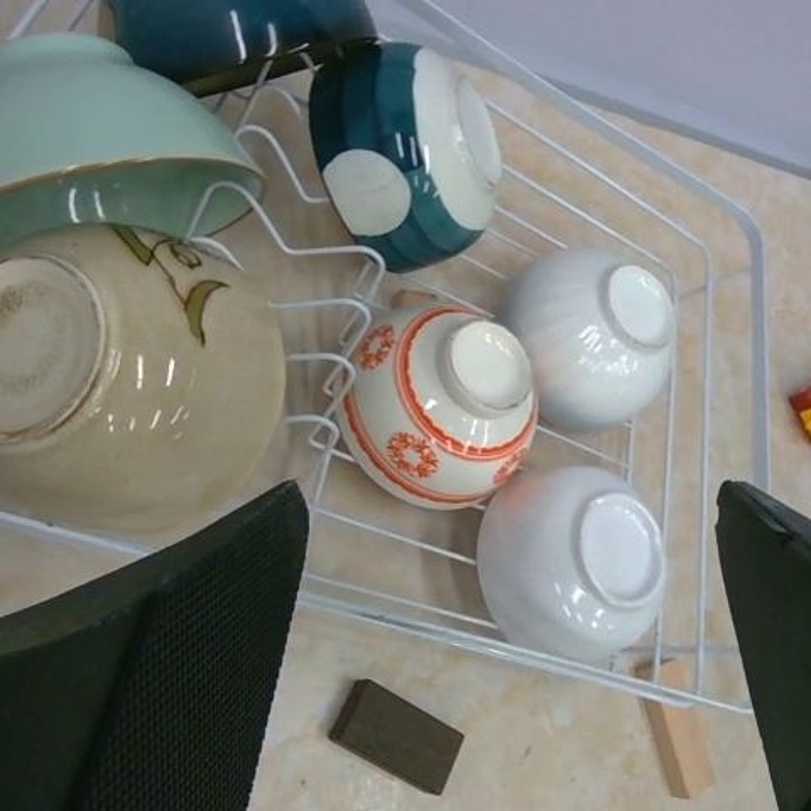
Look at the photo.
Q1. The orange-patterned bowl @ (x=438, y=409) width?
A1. The orange-patterned bowl @ (x=438, y=409): about 9.3 cm.

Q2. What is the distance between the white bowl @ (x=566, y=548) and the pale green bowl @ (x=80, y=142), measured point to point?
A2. They're about 25.7 cm apart.

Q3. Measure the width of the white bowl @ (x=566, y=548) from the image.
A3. That'd be about 9.8 cm.

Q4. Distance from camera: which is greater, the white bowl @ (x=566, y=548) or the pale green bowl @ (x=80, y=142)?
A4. The more distant is the white bowl.

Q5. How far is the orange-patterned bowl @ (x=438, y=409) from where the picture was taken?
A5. Roughly 34.3 cm.

